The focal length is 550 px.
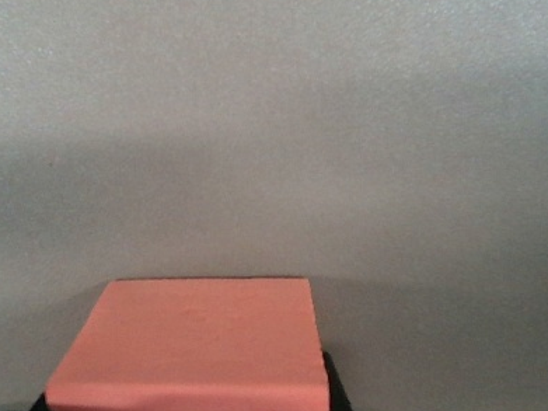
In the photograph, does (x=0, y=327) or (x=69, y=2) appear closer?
(x=69, y=2)

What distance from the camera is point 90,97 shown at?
15.7 cm

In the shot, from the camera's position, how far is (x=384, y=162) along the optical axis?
16.5 centimetres

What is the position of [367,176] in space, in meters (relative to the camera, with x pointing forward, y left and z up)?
(0.165, -0.028, 0.009)

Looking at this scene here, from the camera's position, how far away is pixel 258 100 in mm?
159

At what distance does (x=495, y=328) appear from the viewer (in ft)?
0.584

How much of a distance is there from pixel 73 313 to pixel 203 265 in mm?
46

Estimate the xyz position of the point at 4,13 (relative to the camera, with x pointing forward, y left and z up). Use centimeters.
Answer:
(15.0, 7.8, 5.6)

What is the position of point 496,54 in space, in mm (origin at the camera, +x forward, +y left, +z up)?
(159, -64, 44)

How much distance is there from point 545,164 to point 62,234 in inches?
5.85

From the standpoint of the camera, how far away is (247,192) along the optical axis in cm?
16.5

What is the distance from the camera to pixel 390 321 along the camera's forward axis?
0.176m

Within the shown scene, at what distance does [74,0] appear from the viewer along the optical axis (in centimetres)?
15.0

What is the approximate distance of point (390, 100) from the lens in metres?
0.160

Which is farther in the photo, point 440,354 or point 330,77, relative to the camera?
point 440,354

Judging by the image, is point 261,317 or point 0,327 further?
point 0,327

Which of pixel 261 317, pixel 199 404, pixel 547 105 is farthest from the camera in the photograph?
pixel 547 105

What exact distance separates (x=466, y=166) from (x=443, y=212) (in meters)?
0.015

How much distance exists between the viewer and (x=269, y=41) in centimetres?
15.5

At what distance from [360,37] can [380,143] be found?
3.1cm

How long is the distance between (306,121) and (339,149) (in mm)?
13

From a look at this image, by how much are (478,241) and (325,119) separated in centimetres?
6.1

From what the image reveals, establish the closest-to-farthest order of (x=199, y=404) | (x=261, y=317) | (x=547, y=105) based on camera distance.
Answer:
(x=199, y=404), (x=261, y=317), (x=547, y=105)
